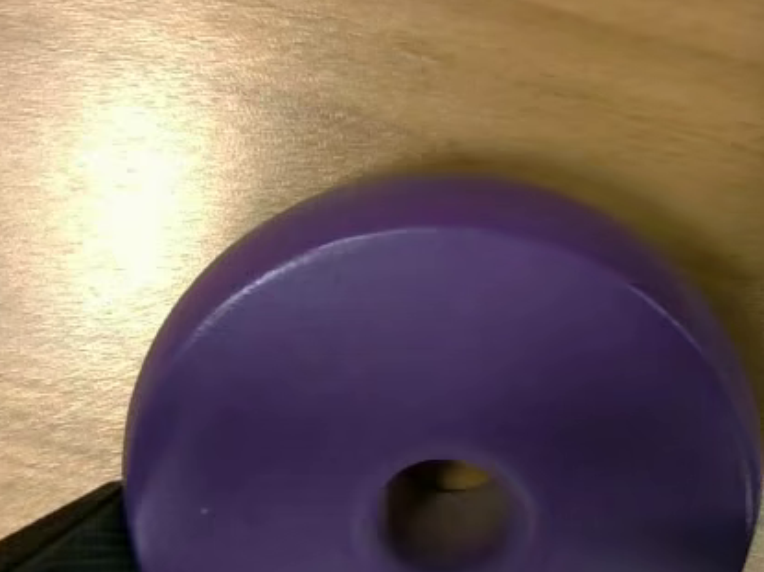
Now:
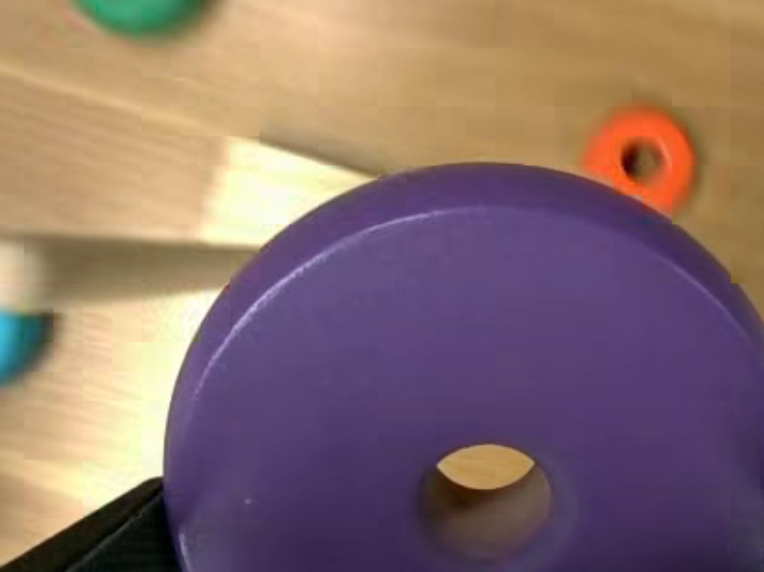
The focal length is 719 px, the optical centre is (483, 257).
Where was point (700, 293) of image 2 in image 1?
moved
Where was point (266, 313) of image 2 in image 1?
moved
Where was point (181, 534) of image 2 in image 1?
on the gripper
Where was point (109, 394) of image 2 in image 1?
out of view
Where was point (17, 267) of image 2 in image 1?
out of view
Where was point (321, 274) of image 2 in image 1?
moved
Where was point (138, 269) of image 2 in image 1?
out of view
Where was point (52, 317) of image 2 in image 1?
out of view
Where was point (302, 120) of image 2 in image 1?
out of view
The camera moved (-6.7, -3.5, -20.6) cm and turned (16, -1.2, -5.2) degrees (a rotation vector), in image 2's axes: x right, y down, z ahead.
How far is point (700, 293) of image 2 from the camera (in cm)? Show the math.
Same point in image 1: it moved, so can't triangulate
Depth: about 7.7 cm
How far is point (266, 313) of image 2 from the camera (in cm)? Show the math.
Same point in image 1: it moved, so can't triangulate
Depth: about 7.6 cm
